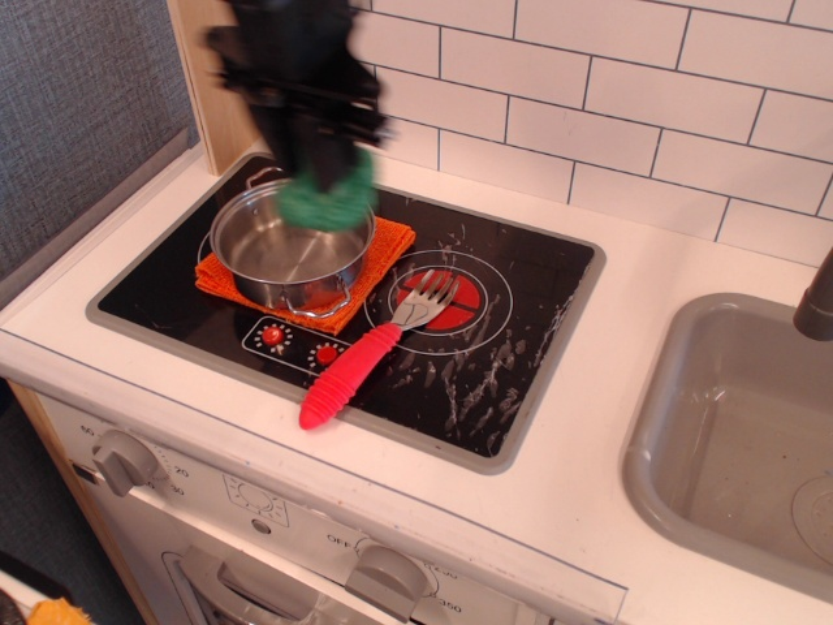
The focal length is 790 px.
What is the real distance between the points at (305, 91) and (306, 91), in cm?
0.1
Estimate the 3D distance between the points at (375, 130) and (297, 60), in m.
0.045
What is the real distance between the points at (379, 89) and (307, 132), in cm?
4.5
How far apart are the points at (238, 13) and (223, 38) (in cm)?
4.6
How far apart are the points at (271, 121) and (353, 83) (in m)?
0.061
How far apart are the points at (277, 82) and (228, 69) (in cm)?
5.2
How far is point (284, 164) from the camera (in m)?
0.402
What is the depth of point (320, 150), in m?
0.366
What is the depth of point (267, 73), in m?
0.351
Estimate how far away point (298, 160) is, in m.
0.408
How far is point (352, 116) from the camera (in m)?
0.352
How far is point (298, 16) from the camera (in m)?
0.331
